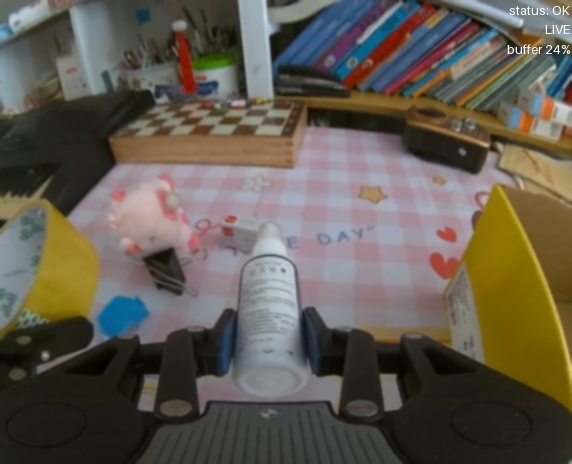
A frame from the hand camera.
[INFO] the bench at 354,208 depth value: 13.7 inches.
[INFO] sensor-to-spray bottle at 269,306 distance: 5.1 inches.
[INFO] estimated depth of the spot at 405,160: 17.0 inches.
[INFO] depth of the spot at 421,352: 3.1 inches.
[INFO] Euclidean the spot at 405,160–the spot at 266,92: 9.8 inches.
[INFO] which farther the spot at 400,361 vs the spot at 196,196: The spot at 196,196.
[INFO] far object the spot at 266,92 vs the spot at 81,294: The spot at 266,92.
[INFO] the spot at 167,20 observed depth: 25.7 inches.
